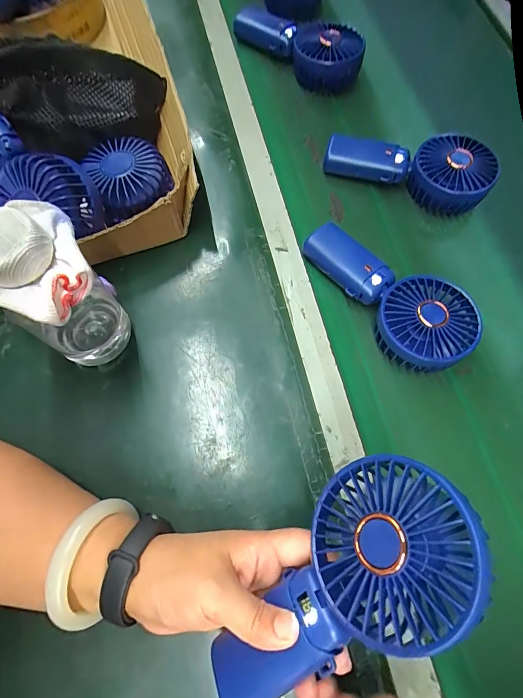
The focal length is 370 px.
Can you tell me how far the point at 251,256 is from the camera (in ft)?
1.22

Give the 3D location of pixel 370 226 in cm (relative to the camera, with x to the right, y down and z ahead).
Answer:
(13.9, -15.6, 46.7)

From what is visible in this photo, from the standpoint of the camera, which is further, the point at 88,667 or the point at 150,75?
the point at 150,75

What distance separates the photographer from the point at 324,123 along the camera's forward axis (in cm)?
52.1

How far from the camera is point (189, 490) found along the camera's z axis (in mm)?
300

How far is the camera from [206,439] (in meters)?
0.31

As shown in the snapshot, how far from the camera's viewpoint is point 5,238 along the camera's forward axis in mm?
204

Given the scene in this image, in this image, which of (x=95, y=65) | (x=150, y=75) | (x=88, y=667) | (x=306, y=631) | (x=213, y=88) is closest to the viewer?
(x=306, y=631)

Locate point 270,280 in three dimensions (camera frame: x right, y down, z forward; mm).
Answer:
(9, -68, 365)

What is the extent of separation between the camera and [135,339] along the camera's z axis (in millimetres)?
340

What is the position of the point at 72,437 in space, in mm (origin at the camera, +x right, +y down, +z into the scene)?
(-162, 76, 316)

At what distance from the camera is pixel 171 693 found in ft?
0.83

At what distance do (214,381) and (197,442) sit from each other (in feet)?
0.18

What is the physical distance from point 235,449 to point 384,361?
0.17m

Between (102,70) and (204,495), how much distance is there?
0.39m

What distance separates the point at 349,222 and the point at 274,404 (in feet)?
0.93

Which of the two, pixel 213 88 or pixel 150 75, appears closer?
pixel 150 75

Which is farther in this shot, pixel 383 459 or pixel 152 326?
pixel 152 326

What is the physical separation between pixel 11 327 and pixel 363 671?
39.9cm

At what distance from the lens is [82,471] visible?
305 mm

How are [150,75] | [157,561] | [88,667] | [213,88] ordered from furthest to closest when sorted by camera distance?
[213,88]
[150,75]
[88,667]
[157,561]

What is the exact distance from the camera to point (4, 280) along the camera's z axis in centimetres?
20.8
